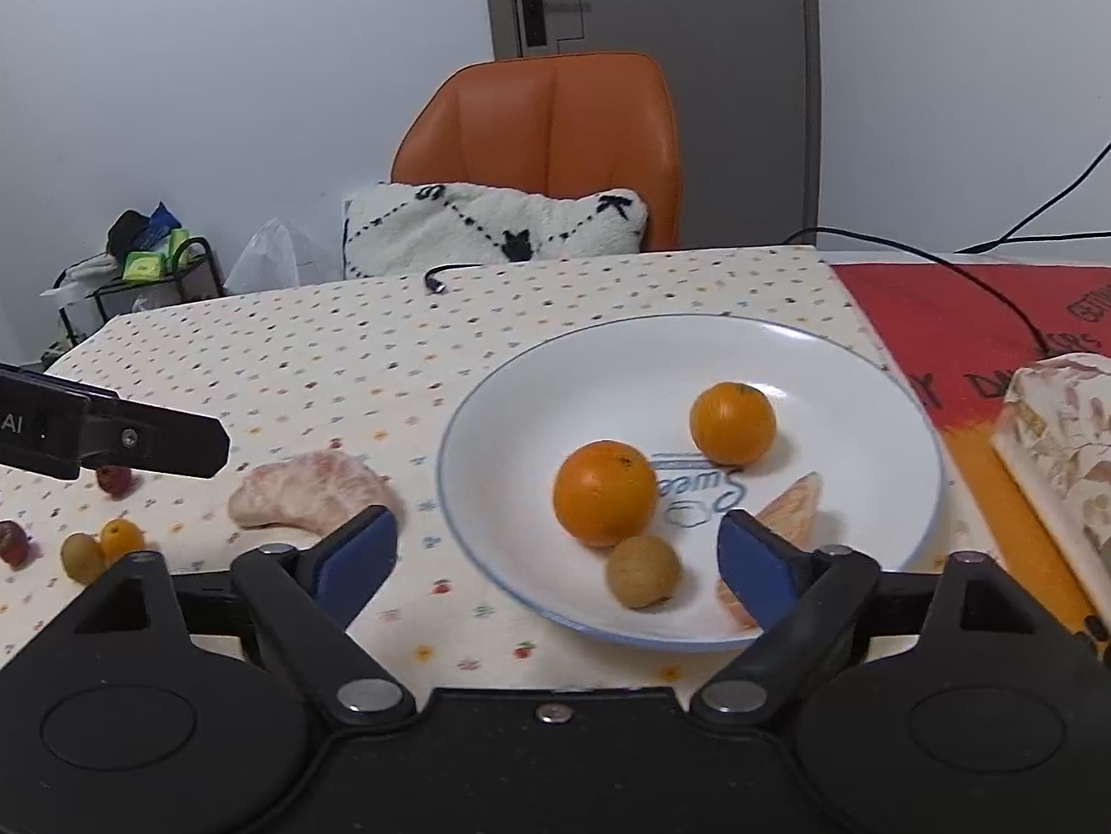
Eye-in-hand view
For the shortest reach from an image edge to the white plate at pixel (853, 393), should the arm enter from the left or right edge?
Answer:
Right
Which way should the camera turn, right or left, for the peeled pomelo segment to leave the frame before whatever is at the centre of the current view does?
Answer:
Left
